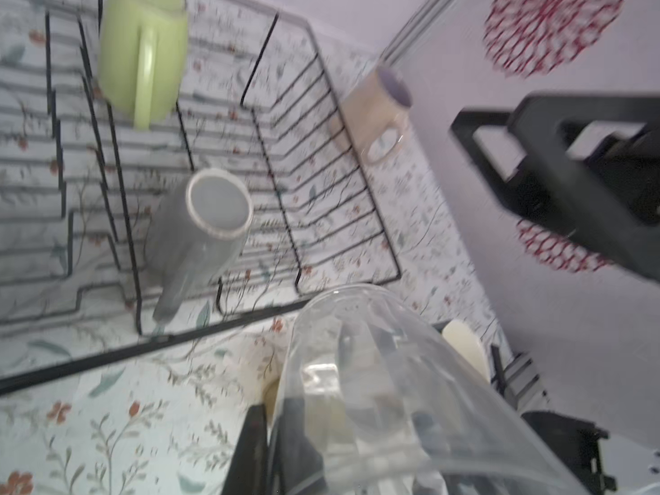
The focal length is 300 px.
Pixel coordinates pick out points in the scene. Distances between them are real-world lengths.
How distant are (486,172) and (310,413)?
20.0cm

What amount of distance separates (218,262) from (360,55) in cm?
67.3

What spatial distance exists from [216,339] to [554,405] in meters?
0.741

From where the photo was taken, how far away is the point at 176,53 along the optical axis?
0.834 ft

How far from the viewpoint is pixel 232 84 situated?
1.414ft

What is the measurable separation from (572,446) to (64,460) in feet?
1.666

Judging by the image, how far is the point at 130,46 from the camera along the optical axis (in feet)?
0.774

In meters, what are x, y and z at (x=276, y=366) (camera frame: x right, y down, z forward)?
(-0.062, 0.124, 0.330)

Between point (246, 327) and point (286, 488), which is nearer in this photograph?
point (286, 488)

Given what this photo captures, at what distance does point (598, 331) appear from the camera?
650 mm

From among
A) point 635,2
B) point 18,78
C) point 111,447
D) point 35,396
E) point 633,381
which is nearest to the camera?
point 35,396

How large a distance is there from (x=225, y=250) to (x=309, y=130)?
34.8cm

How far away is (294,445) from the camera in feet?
0.240

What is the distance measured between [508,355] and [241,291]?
1.930ft

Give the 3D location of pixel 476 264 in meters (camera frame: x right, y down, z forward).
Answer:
(0.335, 0.038, 0.777)

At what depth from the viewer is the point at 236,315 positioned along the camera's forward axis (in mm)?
314

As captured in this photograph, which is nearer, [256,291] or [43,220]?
[43,220]

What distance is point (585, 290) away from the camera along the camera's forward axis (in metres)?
0.653

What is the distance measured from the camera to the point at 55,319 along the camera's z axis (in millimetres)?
214

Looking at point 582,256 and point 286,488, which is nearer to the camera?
point 286,488

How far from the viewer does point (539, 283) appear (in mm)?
700

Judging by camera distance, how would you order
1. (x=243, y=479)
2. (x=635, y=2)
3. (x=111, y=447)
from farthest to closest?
(x=635, y=2) → (x=111, y=447) → (x=243, y=479)

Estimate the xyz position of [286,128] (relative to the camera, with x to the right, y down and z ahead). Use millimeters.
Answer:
(-73, -174, 469)
